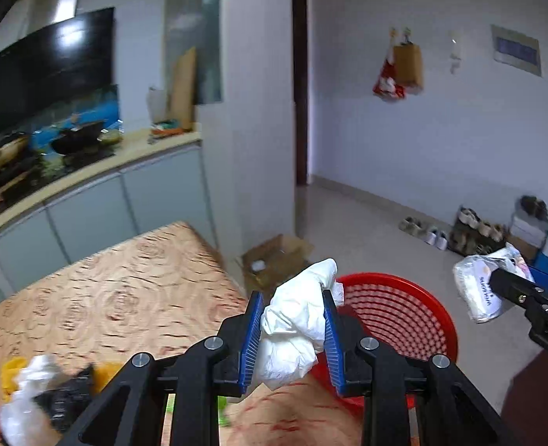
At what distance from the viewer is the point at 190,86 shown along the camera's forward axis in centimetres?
88.7

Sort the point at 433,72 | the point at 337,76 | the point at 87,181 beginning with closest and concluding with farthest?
the point at 87,181 → the point at 433,72 → the point at 337,76

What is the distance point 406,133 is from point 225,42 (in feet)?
4.90

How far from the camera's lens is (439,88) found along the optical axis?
1201 mm

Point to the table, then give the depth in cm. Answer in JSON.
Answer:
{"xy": [105, 292], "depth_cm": 30.2}

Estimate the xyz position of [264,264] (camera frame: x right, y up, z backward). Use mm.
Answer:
(-44, -189, -1092)

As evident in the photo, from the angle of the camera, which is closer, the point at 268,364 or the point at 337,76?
the point at 268,364

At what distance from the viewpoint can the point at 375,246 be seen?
1.49 meters

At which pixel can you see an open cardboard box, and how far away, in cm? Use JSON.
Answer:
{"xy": [274, 260], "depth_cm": 107.4}

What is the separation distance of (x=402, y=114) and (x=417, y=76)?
0.36 metres

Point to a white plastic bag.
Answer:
(23, 402)

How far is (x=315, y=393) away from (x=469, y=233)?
164.5 cm

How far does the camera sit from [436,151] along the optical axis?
142.1cm

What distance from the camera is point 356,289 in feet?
1.08

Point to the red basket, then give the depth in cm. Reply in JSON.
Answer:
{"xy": [401, 312], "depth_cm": 31.4}

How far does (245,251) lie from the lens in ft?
3.55

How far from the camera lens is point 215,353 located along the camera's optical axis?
0.07 m

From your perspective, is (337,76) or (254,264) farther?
(337,76)

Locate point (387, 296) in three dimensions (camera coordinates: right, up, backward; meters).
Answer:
(0.171, -0.110, -0.324)

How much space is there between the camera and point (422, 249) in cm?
141.8

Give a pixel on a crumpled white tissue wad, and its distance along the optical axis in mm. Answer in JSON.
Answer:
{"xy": [295, 324], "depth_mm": 98}

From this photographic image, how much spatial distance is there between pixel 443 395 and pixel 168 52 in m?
1.63
